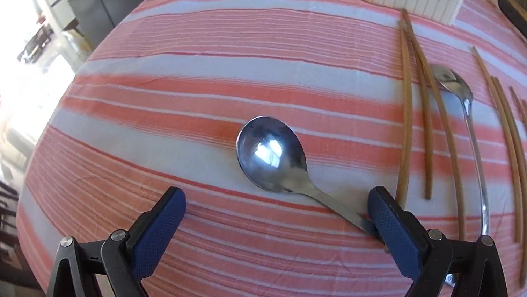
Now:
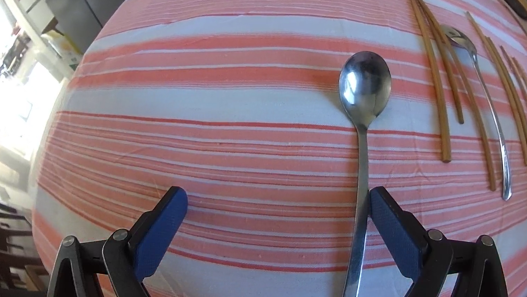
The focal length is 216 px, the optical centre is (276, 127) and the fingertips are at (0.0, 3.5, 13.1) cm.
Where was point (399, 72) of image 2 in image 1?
[349, 131]
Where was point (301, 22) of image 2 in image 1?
[251, 65]
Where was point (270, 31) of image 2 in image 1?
[216, 74]
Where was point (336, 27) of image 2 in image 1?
[288, 71]
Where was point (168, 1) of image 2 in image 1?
[146, 32]
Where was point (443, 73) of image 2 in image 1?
[417, 130]
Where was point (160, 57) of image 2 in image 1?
[122, 92]
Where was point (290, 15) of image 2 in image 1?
[242, 56]
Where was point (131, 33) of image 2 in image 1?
[109, 62]
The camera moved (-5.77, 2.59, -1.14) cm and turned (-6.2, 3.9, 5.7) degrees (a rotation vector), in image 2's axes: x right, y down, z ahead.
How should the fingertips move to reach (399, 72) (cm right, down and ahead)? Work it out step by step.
Same point in image 1: (349, 131)
Lens distortion: too large to triangulate
Depth ≈ 14.2 cm
Right of the camera ≈ 9.4 cm
Down from the camera ≈ -4.2 cm
Offset = (right, down, depth) - fingertips = (9.4, -4.2, 14.2) - (0.0, 3.5, 13.1) = (9.4, -7.7, 1.1) cm
Between the fingers? no
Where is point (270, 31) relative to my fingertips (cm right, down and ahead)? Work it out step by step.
Same point in image 1: (216, 74)
Lens distortion: small
Without the rotation = (216, 74) rotated by (6.2, -3.9, -5.7) degrees = (191, 54)
Shift in x = 191 - 270 = -79 px
Pixels from centre = 191 - 276 = -85 px
Depth = (focal length × move right - pixels from centre × move ahead) / shift = (216 × (-5.77) - (-85) × (-1.14)) / (-79) = (-1246.32 - 96.9) / (-79) = -1343.22 / (-79) = 17.0 cm
Right of the camera ≈ -0.5 cm
Down from the camera ≈ -8.2 cm
Offset = (right, down, depth) - fingertips = (-0.5, -8.2, 17.0) - (0.0, 3.5, 13.1) = (-0.5, -11.7, 3.9) cm
Between the fingers? no
